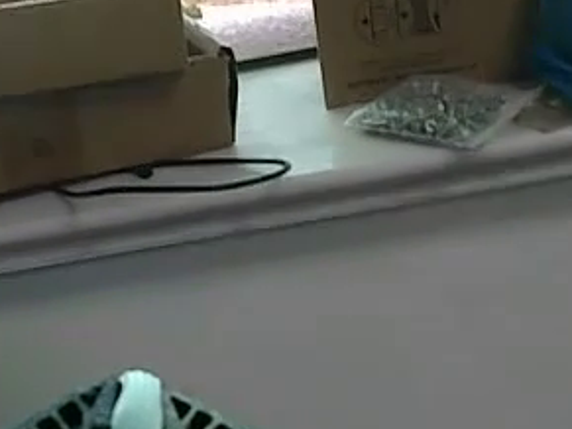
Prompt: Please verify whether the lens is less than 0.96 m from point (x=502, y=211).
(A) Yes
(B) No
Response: (A)

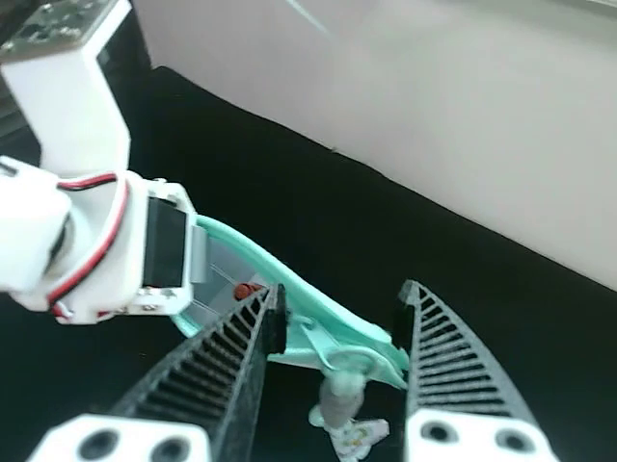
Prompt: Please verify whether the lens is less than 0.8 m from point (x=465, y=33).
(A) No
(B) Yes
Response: (B)

